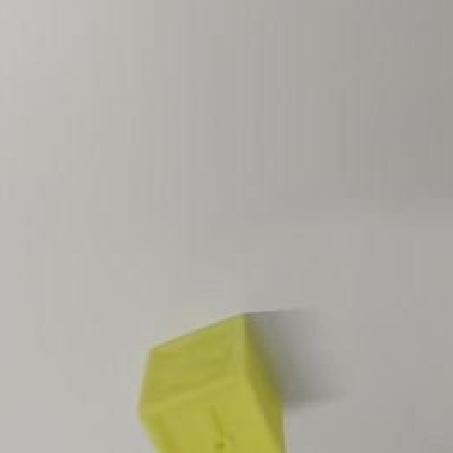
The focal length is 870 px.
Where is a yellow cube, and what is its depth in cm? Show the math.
Location: (211, 409)
Endpoints: (150, 433), (272, 387)
Apparent size = √((272 - 150)² + (433 - 387)²) = 130 px
Physical size ≈ 6.5 cm
Distance = focal length · physical size / apparent size = 870 · 6.5 / 130 = 43.5 cm
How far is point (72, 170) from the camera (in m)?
0.425
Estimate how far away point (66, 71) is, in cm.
41.1
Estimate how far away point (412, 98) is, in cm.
41.7
